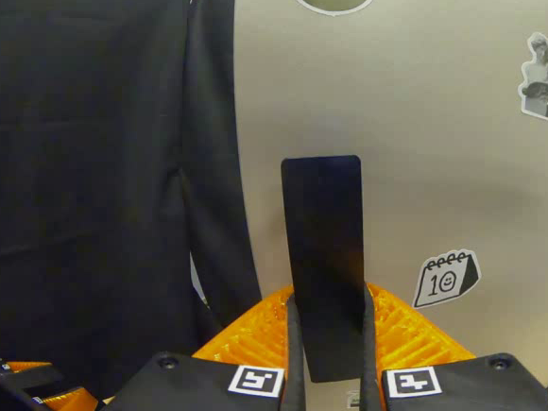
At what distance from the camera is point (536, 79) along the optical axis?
0.11 m

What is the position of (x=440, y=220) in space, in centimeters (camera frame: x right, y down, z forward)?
(8.5, 1.1, 13.8)

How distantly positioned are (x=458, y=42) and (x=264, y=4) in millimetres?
107

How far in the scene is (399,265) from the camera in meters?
0.15

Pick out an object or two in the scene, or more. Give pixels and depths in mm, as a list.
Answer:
- black door handle [324, 259]: 110 mm

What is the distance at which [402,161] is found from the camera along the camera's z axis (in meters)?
0.13

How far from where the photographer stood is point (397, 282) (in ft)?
0.49

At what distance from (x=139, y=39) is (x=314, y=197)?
0.57 m

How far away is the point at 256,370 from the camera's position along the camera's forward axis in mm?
78

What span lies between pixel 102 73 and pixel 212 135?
0.828 feet

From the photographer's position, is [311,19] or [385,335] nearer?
[385,335]

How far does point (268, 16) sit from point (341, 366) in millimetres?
197

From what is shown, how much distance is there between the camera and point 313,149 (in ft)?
0.43

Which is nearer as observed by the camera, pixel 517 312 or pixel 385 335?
pixel 385 335

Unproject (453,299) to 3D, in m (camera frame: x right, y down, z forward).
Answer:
(0.102, 0.069, 0.148)

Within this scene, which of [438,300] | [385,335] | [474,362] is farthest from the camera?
[438,300]

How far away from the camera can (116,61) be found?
1.442 ft

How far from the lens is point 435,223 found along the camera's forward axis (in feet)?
0.46
